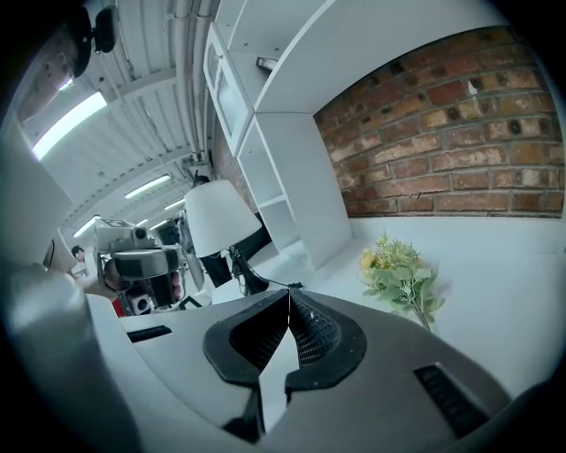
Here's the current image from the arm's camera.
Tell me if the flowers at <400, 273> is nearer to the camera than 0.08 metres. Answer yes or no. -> No.
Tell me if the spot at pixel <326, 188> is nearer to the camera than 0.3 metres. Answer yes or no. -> No.
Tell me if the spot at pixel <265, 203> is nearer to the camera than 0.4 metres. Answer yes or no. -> No.
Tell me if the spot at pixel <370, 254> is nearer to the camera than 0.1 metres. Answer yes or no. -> No.
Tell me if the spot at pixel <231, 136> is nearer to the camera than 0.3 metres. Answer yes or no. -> No.
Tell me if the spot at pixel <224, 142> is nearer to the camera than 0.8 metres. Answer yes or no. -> No.
